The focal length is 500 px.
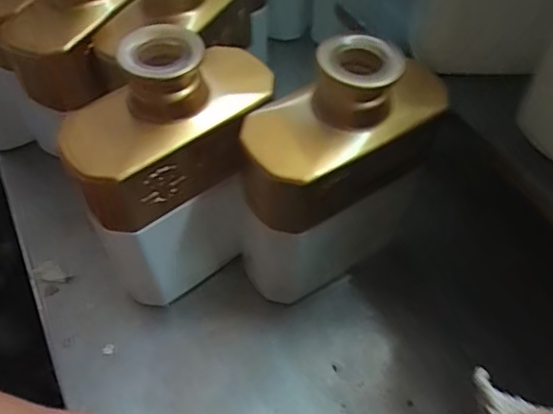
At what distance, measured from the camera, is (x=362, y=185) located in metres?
0.258

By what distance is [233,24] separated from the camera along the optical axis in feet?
0.981

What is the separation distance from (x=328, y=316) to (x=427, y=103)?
0.513 feet

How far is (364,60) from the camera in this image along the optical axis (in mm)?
235

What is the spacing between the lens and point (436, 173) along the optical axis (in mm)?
291

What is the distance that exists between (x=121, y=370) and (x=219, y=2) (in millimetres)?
230

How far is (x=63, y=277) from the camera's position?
0.344 m

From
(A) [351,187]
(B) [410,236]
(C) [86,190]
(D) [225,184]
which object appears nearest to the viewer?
(C) [86,190]

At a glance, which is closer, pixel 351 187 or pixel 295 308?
pixel 351 187

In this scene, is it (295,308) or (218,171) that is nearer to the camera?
(218,171)

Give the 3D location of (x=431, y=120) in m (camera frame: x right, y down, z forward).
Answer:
(0.077, -0.043, 0.248)

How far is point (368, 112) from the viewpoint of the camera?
232 mm

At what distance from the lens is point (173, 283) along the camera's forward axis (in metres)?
0.318

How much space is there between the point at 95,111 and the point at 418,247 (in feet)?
0.678

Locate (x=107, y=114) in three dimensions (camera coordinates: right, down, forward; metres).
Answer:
(-0.090, -0.049, 0.265)

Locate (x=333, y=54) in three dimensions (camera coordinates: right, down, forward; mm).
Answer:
(25, -67, 220)

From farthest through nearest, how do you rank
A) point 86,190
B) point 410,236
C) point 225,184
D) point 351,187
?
1. point 410,236
2. point 225,184
3. point 351,187
4. point 86,190

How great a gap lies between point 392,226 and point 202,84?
14.6cm

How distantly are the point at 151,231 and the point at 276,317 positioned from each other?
0.114m

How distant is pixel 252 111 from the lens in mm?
245

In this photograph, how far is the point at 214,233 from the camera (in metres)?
0.307

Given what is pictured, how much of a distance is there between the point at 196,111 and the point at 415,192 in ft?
0.458

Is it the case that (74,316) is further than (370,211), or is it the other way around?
(74,316)
